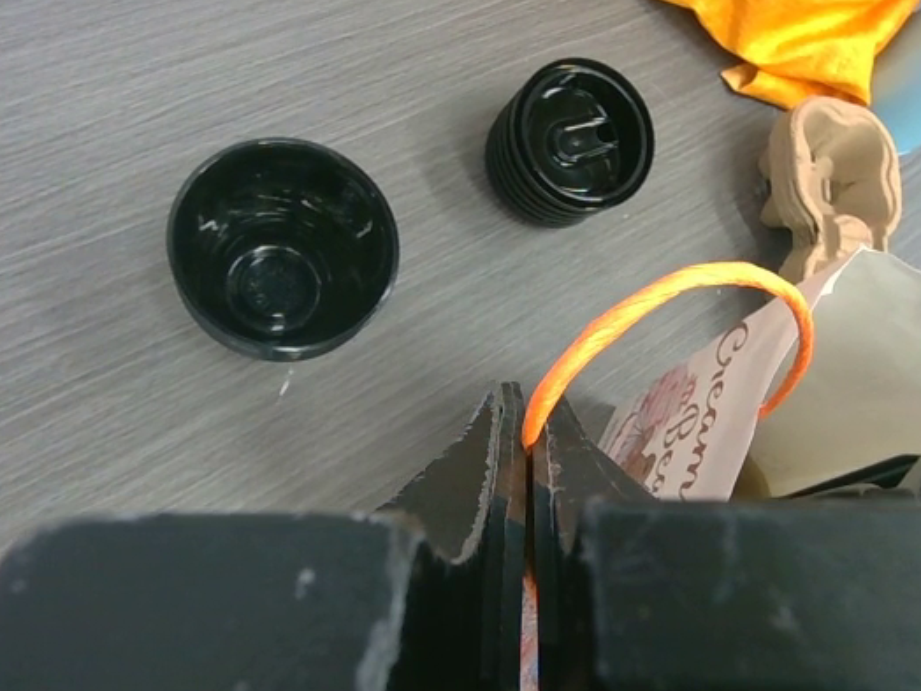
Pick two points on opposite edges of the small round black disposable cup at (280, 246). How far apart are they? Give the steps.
Actual span ≈ 9.0 cm
Endpoints: (201, 326), (358, 169)
Span in pixels = √((358 - 201)² + (326 - 169)²) = 222 px
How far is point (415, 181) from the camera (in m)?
0.43
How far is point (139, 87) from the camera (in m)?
0.38
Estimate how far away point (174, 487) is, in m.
0.35
